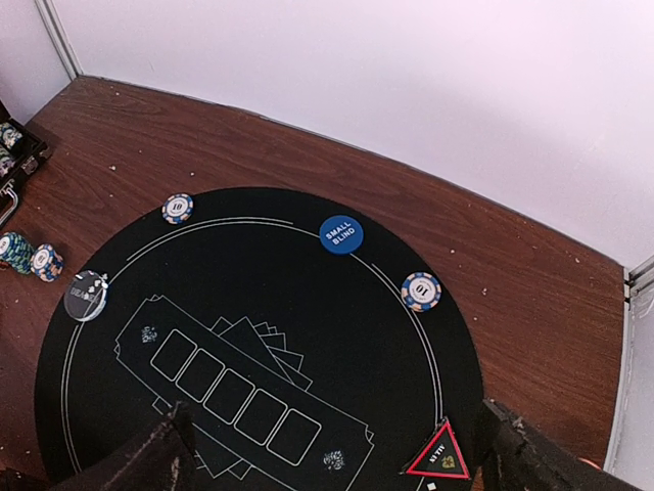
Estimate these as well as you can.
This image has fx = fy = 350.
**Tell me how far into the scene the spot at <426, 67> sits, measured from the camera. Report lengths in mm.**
approximately 333 mm

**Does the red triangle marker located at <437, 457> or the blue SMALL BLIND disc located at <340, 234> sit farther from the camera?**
the blue SMALL BLIND disc

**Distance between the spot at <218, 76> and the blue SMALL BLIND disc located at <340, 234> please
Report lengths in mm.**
approximately 315 mm

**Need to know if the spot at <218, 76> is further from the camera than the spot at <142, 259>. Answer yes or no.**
yes

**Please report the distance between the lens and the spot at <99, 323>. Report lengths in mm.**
approximately 317 mm

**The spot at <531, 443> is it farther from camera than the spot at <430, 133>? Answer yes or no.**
no

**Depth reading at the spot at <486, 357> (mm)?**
approximately 319 mm

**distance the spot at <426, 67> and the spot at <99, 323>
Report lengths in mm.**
approximately 455 mm

